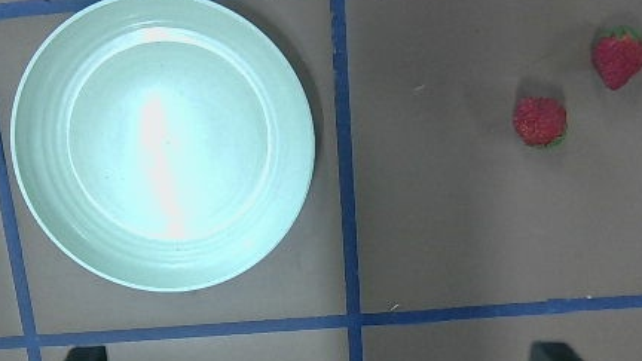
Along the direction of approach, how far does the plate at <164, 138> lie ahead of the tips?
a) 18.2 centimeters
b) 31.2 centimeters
b
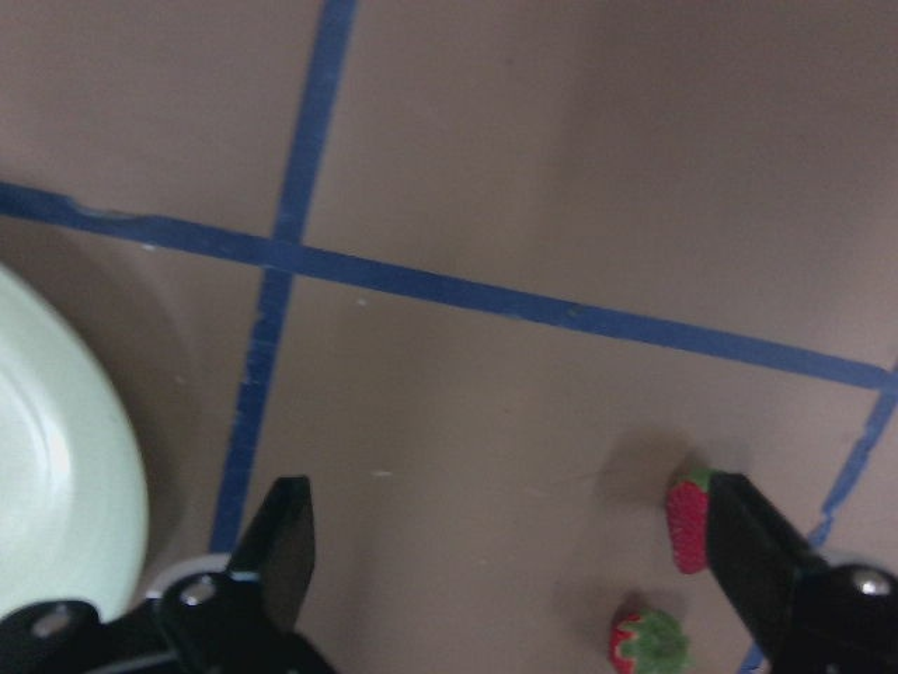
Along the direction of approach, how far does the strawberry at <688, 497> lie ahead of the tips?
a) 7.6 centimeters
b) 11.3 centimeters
a
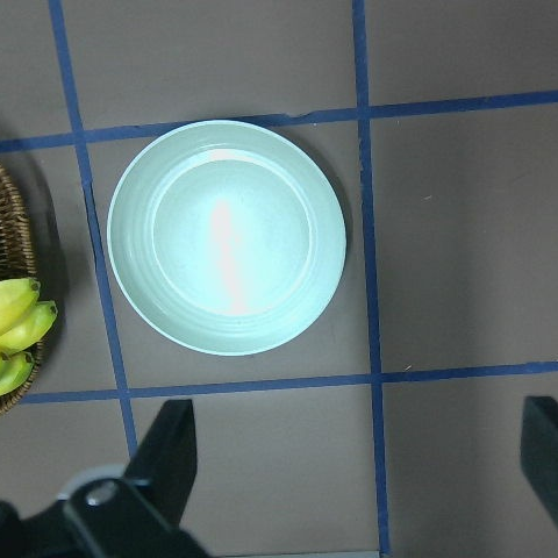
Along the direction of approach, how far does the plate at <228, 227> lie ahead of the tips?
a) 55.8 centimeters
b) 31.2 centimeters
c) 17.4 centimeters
b
